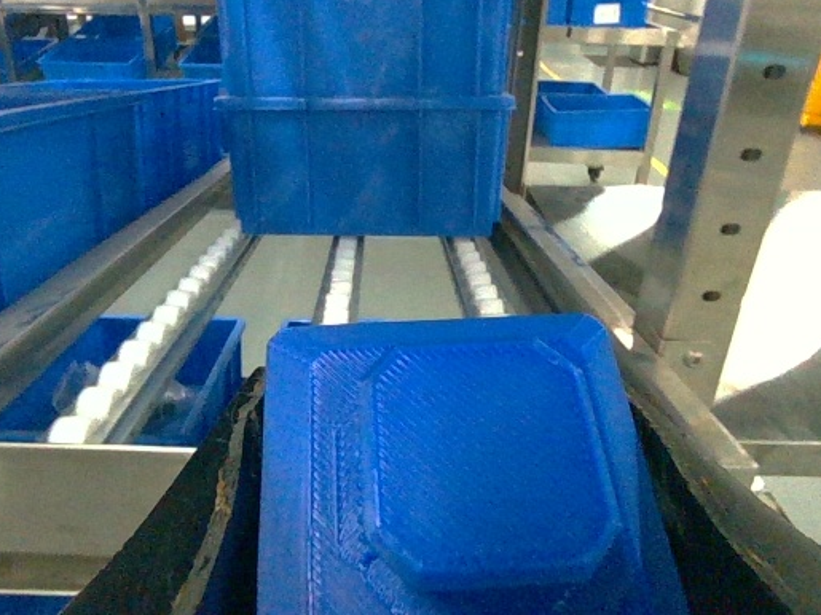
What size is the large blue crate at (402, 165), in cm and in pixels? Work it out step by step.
Real size ≈ 32.2 cm
Opposite edges: (233, 167), (501, 165)
Apparent size = √((501 − 233)² + (167 − 165)²) = 268 px
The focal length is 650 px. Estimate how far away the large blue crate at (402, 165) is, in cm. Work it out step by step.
Distance from the camera = focal length × real size ÷ apparent size = 650 × 32.2 ÷ 268 = 78.1 cm
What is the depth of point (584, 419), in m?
0.072
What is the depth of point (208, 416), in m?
1.113
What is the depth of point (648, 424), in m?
0.078
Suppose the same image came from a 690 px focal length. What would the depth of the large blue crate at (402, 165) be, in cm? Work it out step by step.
Distance from the camera = focal length × real size ÷ apparent size = 690 × 32.2 ÷ 268 = 82.9 cm
